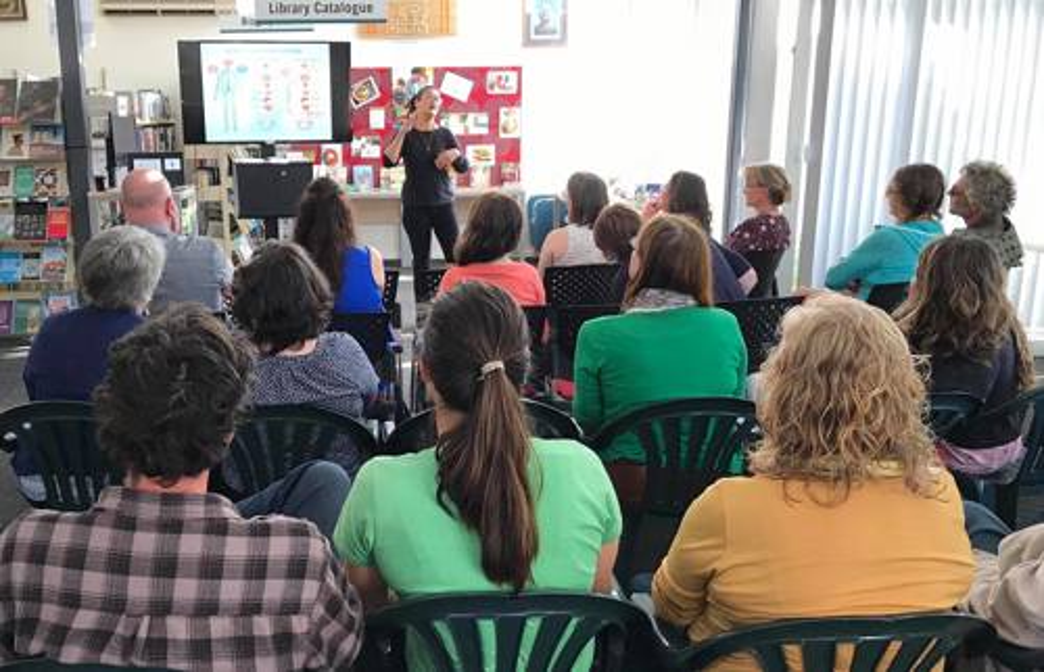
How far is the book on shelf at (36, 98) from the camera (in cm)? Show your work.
Endpoints: (40, 78), (40, 124)
Real span ≈ 27.2 cm
Span in the image = 124 - 78 = 46 px
Focal length ≈ 960 px
Distance from the camera = focal length · real span / span in the image = 960 · 27.2 / 46 = 567.7 cm
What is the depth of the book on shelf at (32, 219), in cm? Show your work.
Endpoints: (30, 199), (30, 240)
Real span ≈ 25.7 cm
Span in the image = 240 - 199 = 41 px
Distance from the camera = focal length · real span / span in the image = 960 · 25.7 / 41 = 601.8 cm
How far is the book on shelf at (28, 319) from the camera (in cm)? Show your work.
Endpoints: (28, 299), (28, 335)
Real span ≈ 22.5 cm
Span in the image = 335 - 299 = 36 px
Distance from the camera = focal length · real span / span in the image = 960 · 22.5 / 36 = 600.0 cm
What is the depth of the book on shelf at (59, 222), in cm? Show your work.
Endpoints: (57, 205), (57, 240)
Real span ≈ 21.4 cm
Span in the image = 240 - 205 = 35 px
Distance from the camera = focal length · real span / span in the image = 960 · 21.4 / 35 = 587.0 cm
